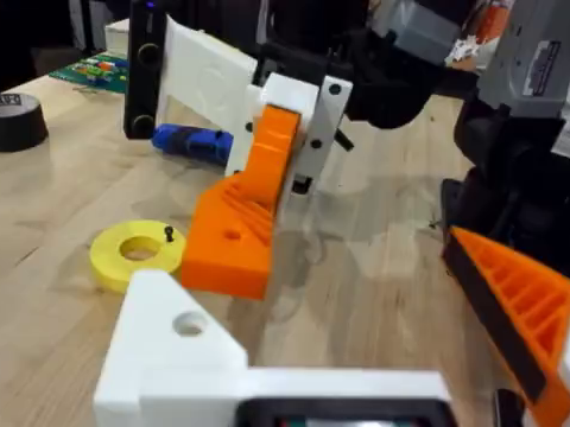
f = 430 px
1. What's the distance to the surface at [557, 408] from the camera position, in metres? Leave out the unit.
0.140
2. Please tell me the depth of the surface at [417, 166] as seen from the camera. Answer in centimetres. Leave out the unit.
64.5
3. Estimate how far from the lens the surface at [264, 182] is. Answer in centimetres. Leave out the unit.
21.9
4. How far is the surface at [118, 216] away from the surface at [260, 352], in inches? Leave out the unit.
8.9
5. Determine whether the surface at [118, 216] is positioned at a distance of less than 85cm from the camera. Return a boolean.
true
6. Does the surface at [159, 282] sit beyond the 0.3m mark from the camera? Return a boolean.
false
